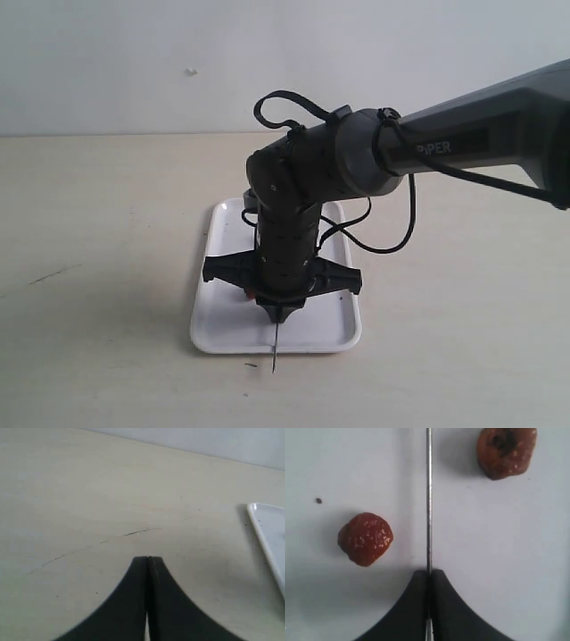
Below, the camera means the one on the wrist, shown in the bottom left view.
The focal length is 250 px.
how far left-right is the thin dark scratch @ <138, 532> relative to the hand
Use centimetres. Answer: Left by 1.6 centimetres
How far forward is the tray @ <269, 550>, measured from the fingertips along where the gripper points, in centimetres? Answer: 26.9 centimetres
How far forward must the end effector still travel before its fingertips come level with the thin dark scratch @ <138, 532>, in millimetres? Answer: 267 millimetres
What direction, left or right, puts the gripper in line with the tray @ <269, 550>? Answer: Right
